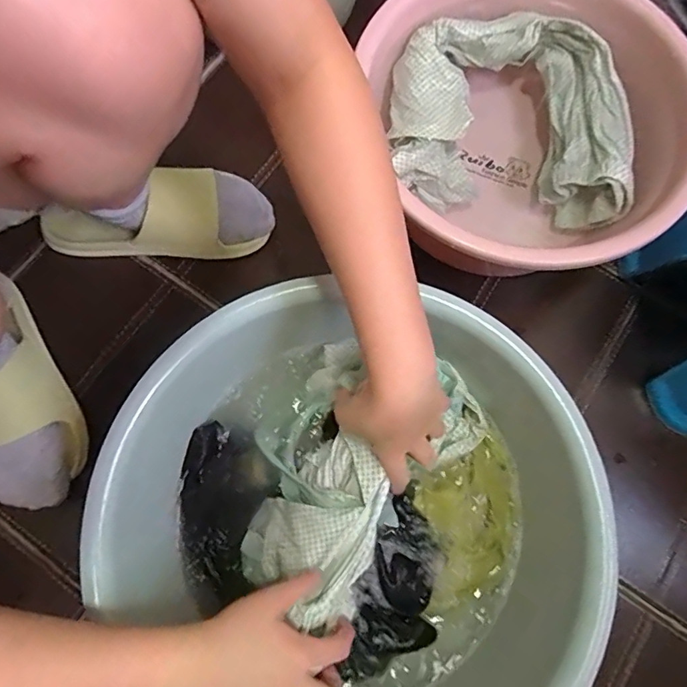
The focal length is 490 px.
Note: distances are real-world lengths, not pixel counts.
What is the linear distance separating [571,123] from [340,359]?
0.35 metres

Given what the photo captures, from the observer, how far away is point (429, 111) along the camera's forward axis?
50.1cm

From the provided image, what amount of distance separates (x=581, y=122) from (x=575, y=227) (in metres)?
0.11

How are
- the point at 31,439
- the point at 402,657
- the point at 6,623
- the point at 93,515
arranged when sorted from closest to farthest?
1. the point at 6,623
2. the point at 93,515
3. the point at 402,657
4. the point at 31,439

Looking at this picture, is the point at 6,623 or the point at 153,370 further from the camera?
the point at 153,370

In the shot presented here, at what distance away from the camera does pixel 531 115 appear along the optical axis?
54.8cm

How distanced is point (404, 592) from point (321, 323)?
25.7 centimetres

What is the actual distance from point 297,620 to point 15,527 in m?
0.31

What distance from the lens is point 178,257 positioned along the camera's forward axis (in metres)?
0.56

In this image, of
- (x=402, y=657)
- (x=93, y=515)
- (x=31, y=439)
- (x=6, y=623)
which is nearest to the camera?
(x=6, y=623)

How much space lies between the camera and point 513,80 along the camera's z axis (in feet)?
1.82

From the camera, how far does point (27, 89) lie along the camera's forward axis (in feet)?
0.68

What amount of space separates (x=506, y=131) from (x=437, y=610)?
501 millimetres

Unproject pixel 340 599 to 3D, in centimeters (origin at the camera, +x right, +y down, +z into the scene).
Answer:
(-0.3, 22.7, 43.6)

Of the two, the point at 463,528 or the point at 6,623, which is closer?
the point at 6,623

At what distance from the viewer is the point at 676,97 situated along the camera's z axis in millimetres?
496

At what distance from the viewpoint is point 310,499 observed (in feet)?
1.45

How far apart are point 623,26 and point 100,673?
2.369 ft

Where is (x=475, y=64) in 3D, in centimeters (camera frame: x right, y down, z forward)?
(14.3, -30.1, 53.1)

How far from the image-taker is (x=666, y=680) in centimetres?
49.2

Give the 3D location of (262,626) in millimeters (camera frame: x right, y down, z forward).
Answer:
(-58, 201, 349)

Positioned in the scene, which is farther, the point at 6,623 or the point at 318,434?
the point at 318,434

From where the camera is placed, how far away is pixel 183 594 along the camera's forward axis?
0.43 meters
